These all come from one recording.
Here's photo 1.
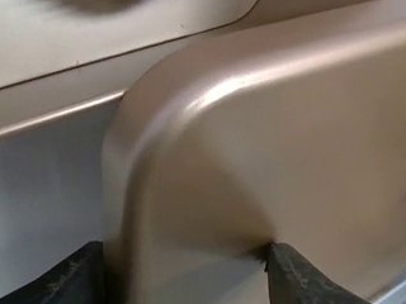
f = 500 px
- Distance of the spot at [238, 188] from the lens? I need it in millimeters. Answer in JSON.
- {"answer_mm": 120}
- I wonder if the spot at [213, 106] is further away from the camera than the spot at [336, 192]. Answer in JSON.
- {"answer": false}
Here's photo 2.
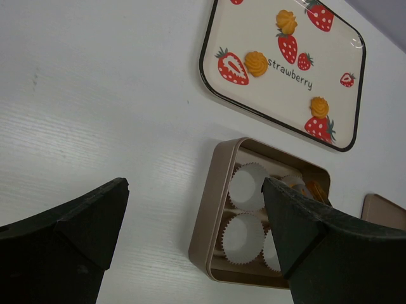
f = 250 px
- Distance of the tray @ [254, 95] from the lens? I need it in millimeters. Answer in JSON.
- {"answer_mm": 397}
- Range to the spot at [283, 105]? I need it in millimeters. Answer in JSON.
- {"answer_mm": 423}
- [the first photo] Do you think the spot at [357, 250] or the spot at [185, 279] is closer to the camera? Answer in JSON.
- {"answer": "spot at [185, 279]"}
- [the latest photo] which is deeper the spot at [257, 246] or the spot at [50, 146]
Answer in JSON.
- {"answer": "spot at [257, 246]"}
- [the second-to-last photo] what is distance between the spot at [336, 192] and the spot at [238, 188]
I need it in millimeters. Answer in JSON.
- {"answer_mm": 46}
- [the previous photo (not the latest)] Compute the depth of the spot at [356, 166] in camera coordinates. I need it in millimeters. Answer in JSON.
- {"answer_mm": 149}
